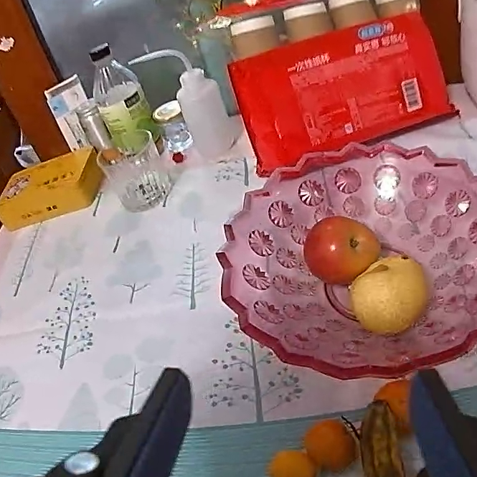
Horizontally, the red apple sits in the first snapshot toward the right.
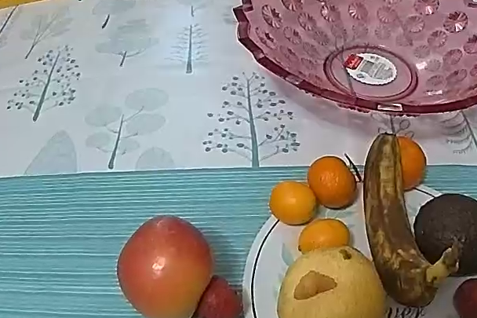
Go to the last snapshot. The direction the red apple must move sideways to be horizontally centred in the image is right.
